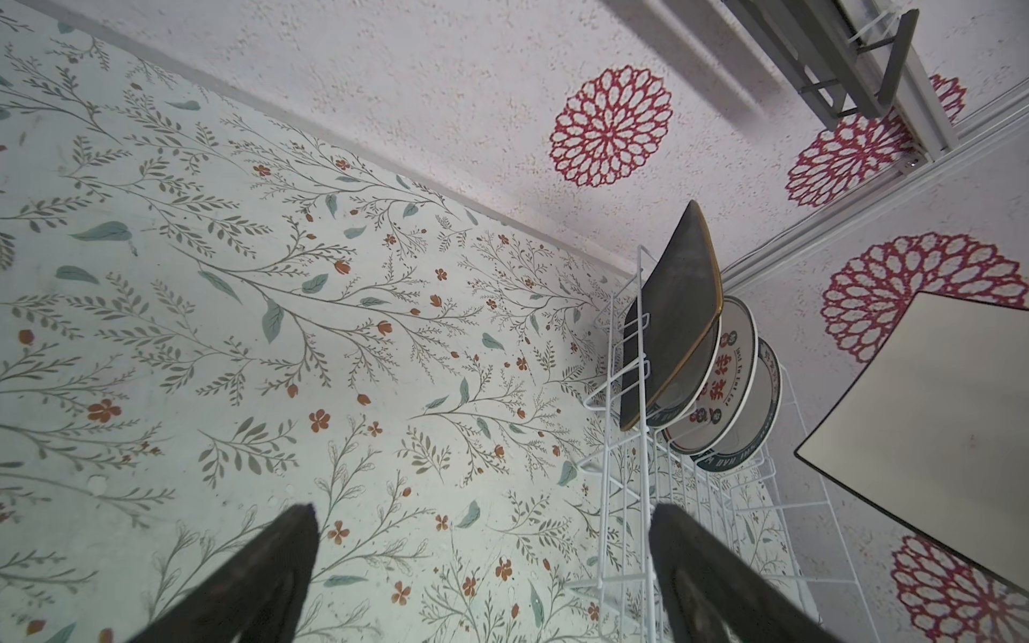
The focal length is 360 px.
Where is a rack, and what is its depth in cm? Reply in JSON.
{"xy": [666, 483], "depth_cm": 47.9}
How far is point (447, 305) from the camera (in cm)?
42.3
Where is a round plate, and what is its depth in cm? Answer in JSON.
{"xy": [745, 438], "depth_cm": 42.2}
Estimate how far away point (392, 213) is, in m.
0.447
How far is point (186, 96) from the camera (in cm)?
37.3
